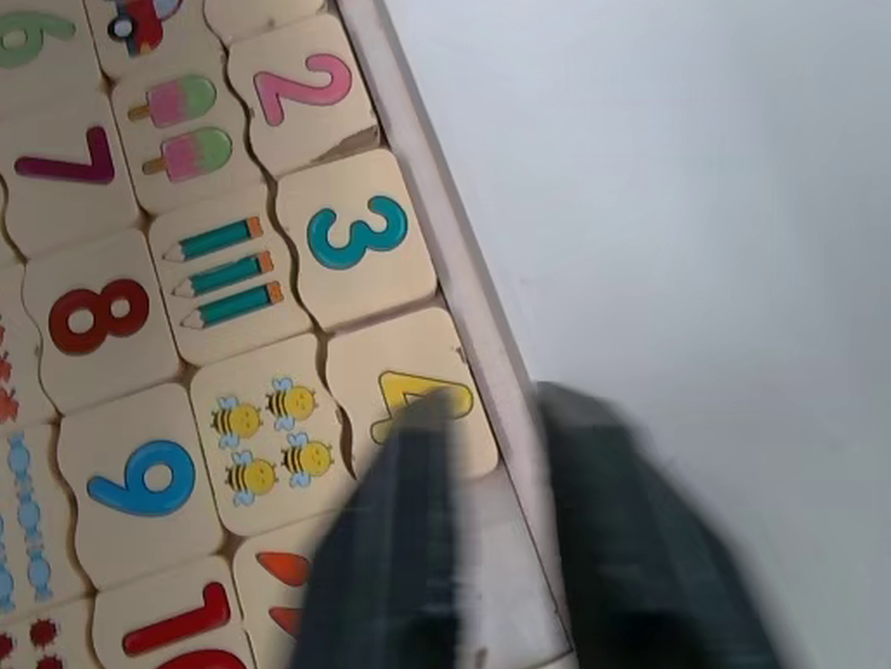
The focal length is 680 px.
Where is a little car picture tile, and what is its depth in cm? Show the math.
Pixel: (266, 413)
Edges: (246, 354), (296, 520)
Apparent size = √((296 - 246)² + (520 - 354)²) = 173 px
Real size ≈ 3.4 cm
Distance = focal length · real size / apparent size = 680 · 3.4 / 173 = 13.4 cm
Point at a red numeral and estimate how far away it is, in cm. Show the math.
Pixel: (70, 342)
Edges: (48, 329), (148, 306)
Apparent size = √((148 - 48)² + (329 - 306)²) = 103 px
Real size ≈ 2.1 cm
Distance = focal length · real size / apparent size = 680 · 2.1 / 103 = 13.9 cm
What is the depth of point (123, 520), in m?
0.13
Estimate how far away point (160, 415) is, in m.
0.13
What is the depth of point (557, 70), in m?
0.15
